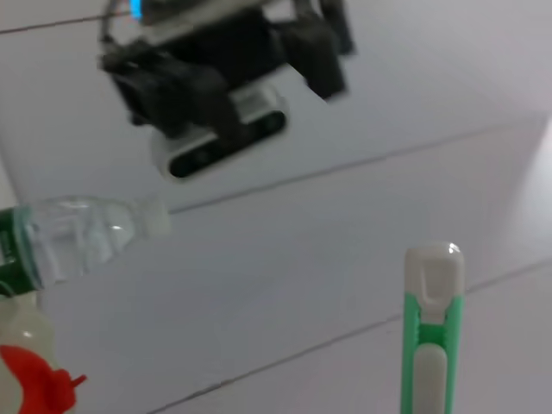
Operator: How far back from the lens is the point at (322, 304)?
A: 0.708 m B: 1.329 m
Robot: A
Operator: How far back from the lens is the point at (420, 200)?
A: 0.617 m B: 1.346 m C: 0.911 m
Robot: C
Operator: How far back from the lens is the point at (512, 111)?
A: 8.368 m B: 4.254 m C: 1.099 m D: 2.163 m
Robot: C
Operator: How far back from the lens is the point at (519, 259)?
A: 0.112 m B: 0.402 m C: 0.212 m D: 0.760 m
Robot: D
